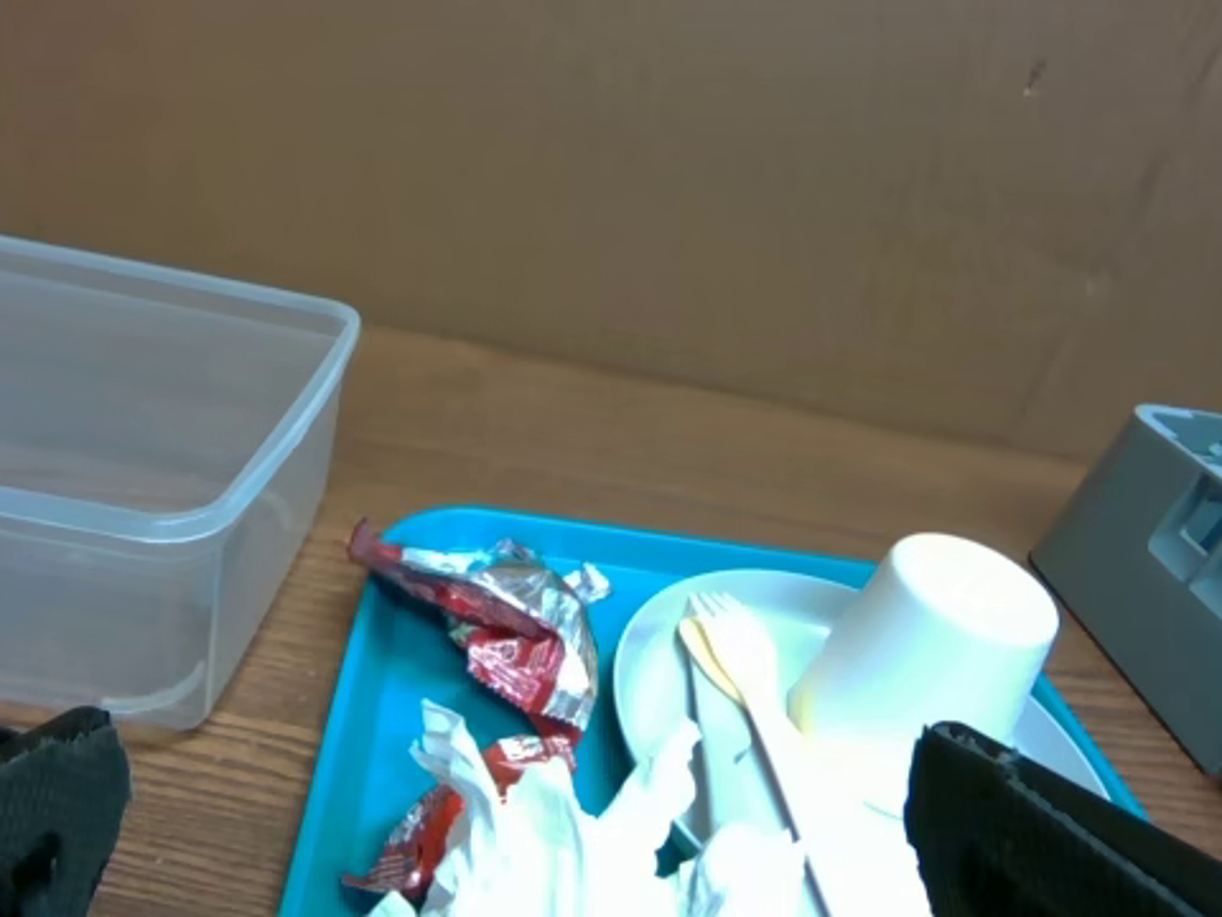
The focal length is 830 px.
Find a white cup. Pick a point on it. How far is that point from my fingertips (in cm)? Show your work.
Where the fingertips would meet: pixel (510, 753), depth: about 9.5 cm
White cup: pixel (938, 645), depth: about 27.4 cm
Forward = object depth - fingertip depth = 27.4 - 9.5 = 17.9 cm
Right of the fingertips: about 14.1 cm
Down from the fingertips: about 2.8 cm
Straight-line distance = sqrt(forward^2 + right^2 + down^2) = sqrt(17.9^2 + 14.1^2 + 2.8^2) = 23.0 cm
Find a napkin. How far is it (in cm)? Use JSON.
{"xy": [543, 862], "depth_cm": 20.6}
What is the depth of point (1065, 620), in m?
0.439
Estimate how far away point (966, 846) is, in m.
0.084
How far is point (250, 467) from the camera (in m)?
0.258
